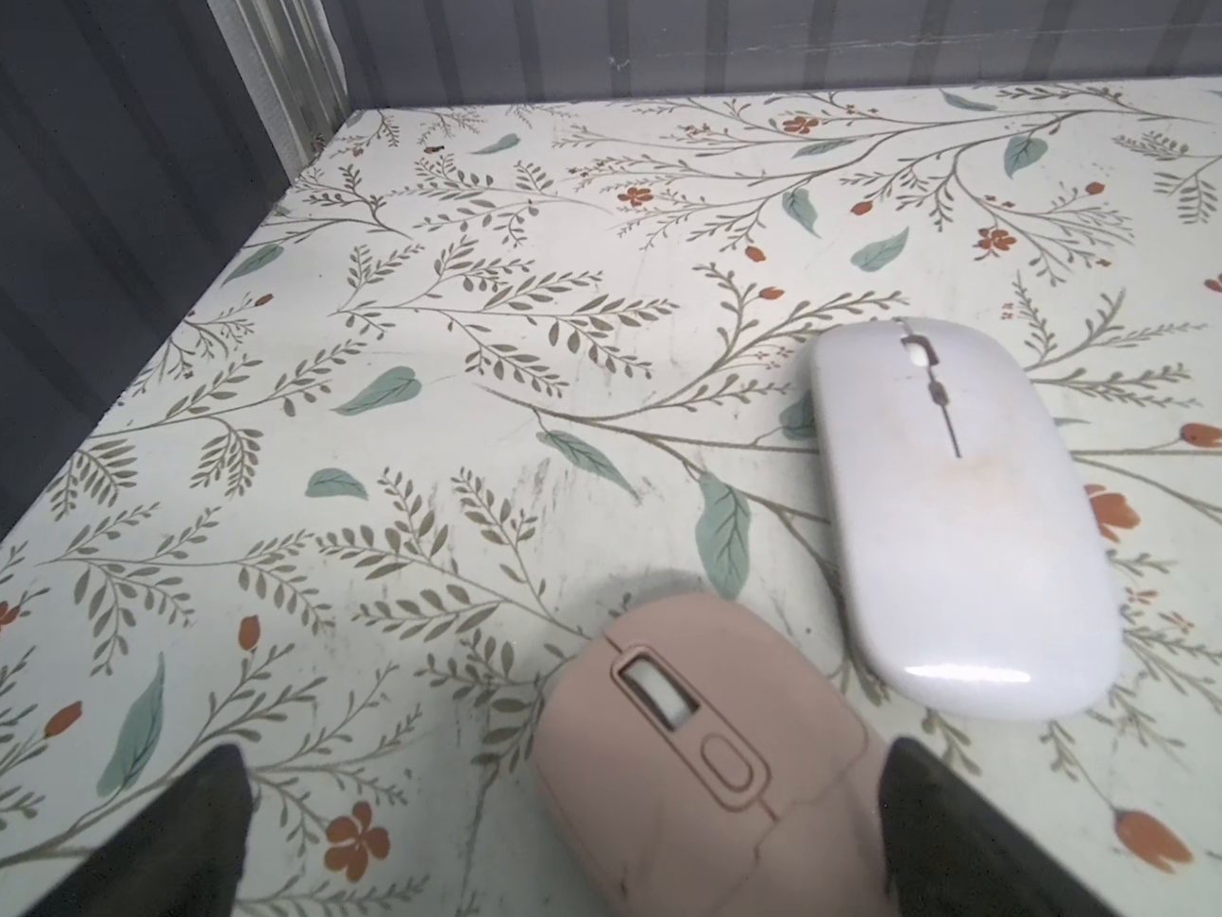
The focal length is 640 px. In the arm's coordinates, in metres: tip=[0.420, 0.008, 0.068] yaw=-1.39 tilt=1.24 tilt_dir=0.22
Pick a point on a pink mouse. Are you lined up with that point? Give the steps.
Pink mouse: at (712, 789)
Spot straight below the gripper: (580, 822)
Gap right in the picture ≈ 0.024 m
Gap up in the picture ≈ 0.003 m
Picture right, in the arm's axes = (cos(yaw), sin(yaw)) = (cos(-1.39), sin(-1.39)) = (0.180, -0.984)
Picture up, in the arm's axes = (-sin(yaw), cos(yaw)) = (0.984, 0.180)
Move = gap right * picture right + gap up * picture up = 0.024 * (0.180, -0.984) + 0.003 * (0.984, 0.180) = (0.007, -0.023) m
Target = tip + move = (0.420, 0.008) + (0.007, -0.023) = (0.427, -0.015) m
Length of the move = sqrt(0.007^2 + (-0.023)^2) = 0.024 m
Lined up (within 0.02 m)? 0.024 >= 0.02, so no
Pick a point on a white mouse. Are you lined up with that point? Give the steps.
White mouse: at (958, 513)
Spot straight below the gripper: (580, 822)
Gap right in the picture ≈ 0.090 m
Gap up in the picture ≈ 0.057 m
Picture right, in the arm's axes = (cos(yaw), sin(yaw)) = (cos(-1.39), sin(-1.39)) = (0.180, -0.984)
Picture up, in the arm's axes = (-sin(yaw), cos(yaw)) = (0.984, 0.180)
Move = gap right * picture right + gap up * picture up = 0.090 * (0.180, -0.984) + 0.057 * (0.984, 0.180) = (0.072, -0.078) m
Target = tip + move = (0.420, 0.008) + (0.072, -0.078) = (0.492, -0.070) m
Length of the move = sqrt(0.072^2 + (-0.078)^2) = 0.106 m
Lined up (within 0.02 m)? 0.106 >= 0.02, so no
